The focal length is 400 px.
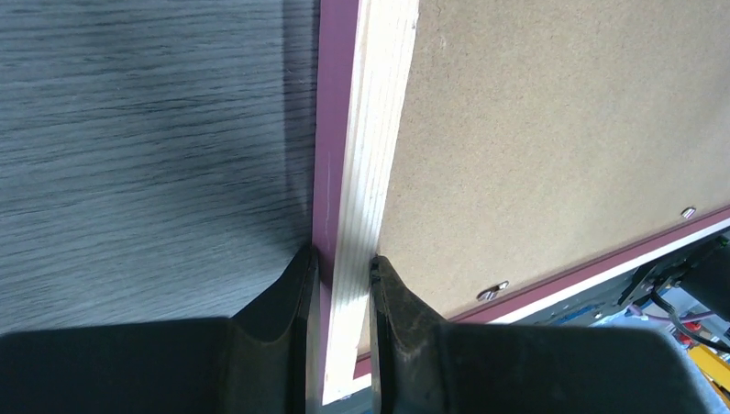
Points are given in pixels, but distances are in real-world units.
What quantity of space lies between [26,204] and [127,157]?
1.00 inches

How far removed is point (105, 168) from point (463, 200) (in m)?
0.12

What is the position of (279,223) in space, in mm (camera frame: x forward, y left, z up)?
(134, 29, -6)

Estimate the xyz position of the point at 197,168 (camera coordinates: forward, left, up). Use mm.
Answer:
(107, 46, 11)

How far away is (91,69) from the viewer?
82mm

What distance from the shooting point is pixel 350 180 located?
0.12 m

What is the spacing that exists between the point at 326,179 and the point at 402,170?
0.098ft

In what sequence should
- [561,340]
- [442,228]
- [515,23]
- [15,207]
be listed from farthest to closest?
[442,228], [515,23], [15,207], [561,340]

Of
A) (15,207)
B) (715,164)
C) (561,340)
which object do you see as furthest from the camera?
(715,164)

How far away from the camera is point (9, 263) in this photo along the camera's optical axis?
3.90 inches

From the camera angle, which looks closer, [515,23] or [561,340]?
[561,340]

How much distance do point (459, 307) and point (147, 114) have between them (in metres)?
0.19

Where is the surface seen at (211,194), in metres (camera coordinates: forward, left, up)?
(0.114, 0.045, 0.004)

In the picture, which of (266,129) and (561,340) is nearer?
(561,340)

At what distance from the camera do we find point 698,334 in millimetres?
434

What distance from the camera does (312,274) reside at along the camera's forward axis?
0.383 feet

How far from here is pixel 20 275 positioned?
4.03 inches

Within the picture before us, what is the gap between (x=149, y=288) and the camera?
125mm

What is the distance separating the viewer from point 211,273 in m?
0.13

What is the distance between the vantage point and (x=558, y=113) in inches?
6.23

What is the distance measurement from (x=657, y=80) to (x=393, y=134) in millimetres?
140
